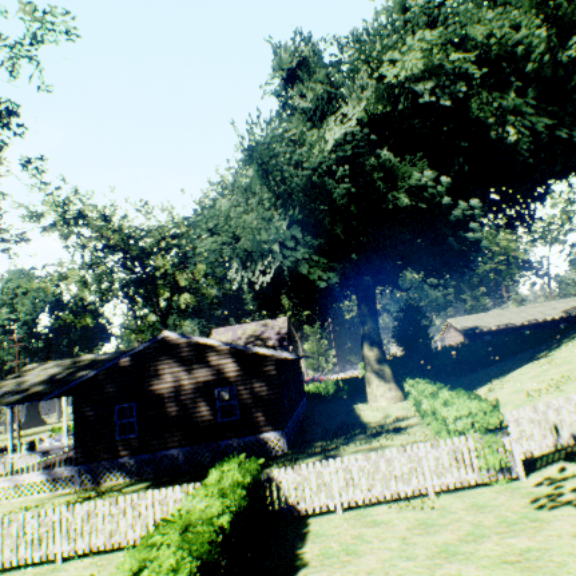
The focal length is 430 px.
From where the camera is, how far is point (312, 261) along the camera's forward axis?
2681cm

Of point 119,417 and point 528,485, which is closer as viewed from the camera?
point 528,485

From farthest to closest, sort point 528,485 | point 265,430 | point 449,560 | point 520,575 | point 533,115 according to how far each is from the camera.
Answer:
1. point 533,115
2. point 265,430
3. point 528,485
4. point 449,560
5. point 520,575

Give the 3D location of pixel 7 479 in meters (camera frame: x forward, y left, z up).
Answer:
(22.13, 13.27, -9.05)

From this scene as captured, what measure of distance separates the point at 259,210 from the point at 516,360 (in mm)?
23361

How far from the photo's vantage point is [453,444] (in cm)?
1285

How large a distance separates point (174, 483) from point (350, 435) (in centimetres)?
890

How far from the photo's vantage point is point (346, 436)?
2227 cm

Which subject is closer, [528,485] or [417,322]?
[528,485]

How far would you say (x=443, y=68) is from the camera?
20.1 m

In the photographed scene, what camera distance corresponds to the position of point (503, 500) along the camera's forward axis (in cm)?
1039

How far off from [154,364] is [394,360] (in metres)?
29.5

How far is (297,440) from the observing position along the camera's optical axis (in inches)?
951

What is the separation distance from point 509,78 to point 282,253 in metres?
18.0

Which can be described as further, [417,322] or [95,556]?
[417,322]

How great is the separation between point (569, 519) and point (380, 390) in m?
20.6

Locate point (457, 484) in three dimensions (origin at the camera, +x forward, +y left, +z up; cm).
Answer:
(1152, -463, -529)

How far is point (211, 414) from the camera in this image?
21.8 m

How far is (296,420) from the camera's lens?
28.8 m

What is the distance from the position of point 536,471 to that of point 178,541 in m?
9.99

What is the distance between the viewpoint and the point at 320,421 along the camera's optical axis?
2929cm

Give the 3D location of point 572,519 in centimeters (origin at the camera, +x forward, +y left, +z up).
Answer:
(872, -596, -481)

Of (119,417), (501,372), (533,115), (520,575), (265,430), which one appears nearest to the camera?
(520,575)
